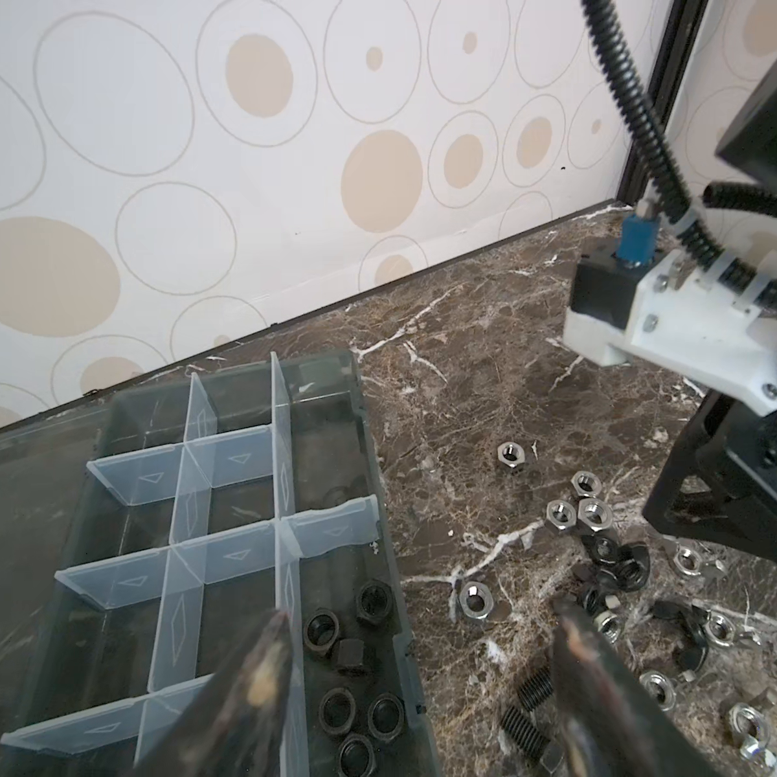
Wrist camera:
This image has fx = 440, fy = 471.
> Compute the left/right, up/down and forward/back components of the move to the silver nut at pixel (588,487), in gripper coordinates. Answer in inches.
You'd move 5.1 inches right, 5.2 inches down and 8.2 inches forward.
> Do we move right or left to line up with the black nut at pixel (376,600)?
I'd say left.
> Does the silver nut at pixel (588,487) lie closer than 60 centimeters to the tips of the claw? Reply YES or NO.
YES
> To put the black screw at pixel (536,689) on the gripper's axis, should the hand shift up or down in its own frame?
The gripper should go down.
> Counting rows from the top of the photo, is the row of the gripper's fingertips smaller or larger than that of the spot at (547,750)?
The row number is smaller for the gripper's fingertips.
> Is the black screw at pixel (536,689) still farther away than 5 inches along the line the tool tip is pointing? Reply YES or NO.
NO
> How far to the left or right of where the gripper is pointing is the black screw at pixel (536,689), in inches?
Maybe 2.5 inches right.
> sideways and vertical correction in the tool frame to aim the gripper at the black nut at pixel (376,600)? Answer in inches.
Aligning the claw with the black nut at pixel (376,600) in the gripper's frame takes 1.1 inches left and 6.0 inches down.
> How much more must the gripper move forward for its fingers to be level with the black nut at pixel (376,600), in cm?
I'd say 12.9 centimeters.
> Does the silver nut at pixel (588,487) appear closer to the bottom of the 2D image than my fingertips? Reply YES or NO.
NO.
